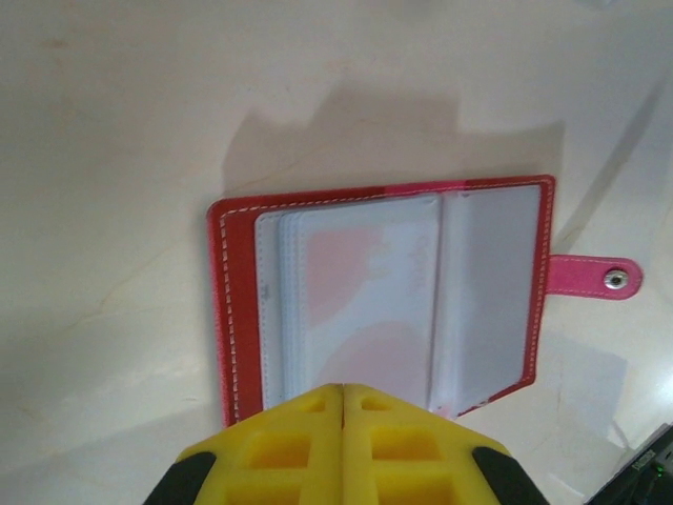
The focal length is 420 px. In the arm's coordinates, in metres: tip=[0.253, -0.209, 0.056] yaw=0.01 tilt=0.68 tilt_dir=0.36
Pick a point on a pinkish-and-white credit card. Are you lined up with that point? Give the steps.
Pinkish-and-white credit card: pixel (348, 284)
Going straight down, the gripper lands at: (280, 357)
Offset right in the picture ~ 0.023 m
Offset up in the picture ~ 0.018 m
Picture right, in the arm's axes = (cos(yaw), sin(yaw)) = (cos(0.01), sin(0.01)) = (1.000, 0.010)
Picture up, in the arm's axes = (-sin(yaw), cos(yaw)) = (-0.010, 1.000)
Move = offset right * picture right + offset up * picture up = 0.023 * (1.000, 0.010) + 0.018 * (-0.010, 1.000) = (0.023, 0.018) m
Goal = tip + move = (0.253, -0.209) + (0.023, 0.018) = (0.276, -0.191) m
Length of the move = sqrt(0.023**2 + 0.018**2) = 0.029 m
Lined up (within 0.02 m)? 0.029 >= 0.02, so no
